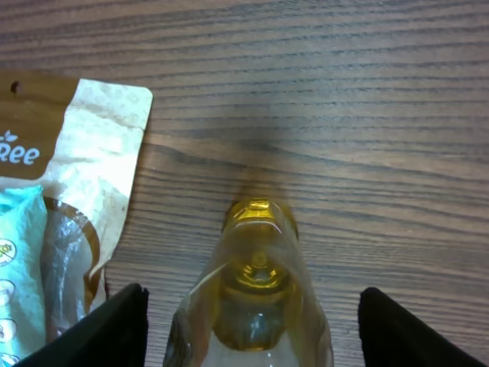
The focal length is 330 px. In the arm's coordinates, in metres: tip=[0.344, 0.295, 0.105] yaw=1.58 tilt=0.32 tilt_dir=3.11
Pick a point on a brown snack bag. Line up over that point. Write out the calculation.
Brown snack bag: at (42, 128)
Spot straight below the gripper: (260, 227)
Offset right in the picture: about -0.123 m
Offset up in the picture: about 0.054 m
Picture right, in the arm's axes = (cos(yaw), sin(yaw)) = (cos(1.58), sin(1.58)) = (-0.009, 1.000)
Picture up, in the arm's axes = (-sin(yaw), cos(yaw)) = (-1.000, -0.009)
Move = offset right * picture right + offset up * picture up = -0.123 * (-0.009, 1.000) + 0.054 * (-1.000, -0.009) = (-0.053, -0.123) m
New position = tip + move = (0.344, 0.295) + (-0.053, -0.123) = (0.291, 0.172) m
Distance to move = sqrt((-0.053)^2 + (-0.123)^2) = 0.134 m
Lined up before the move (within 0.02 m)? 0.134 >= 0.02, so no
